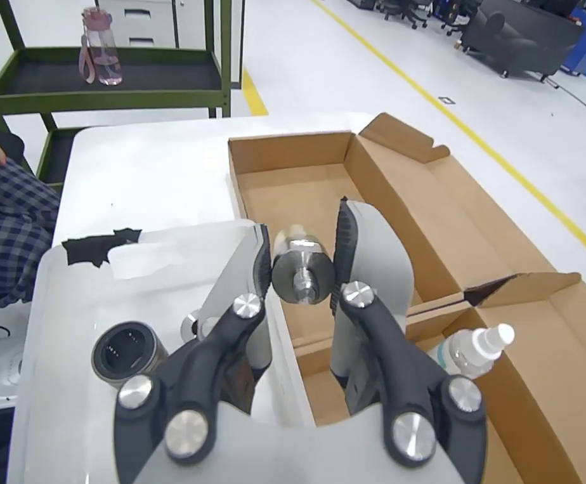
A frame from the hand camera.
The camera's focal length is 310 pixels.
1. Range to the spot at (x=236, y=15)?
around 1.651m
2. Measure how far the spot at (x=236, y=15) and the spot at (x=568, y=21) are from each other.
around 3.488m
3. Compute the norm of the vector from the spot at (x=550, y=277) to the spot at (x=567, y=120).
around 3.501m
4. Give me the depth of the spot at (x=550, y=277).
around 0.362m
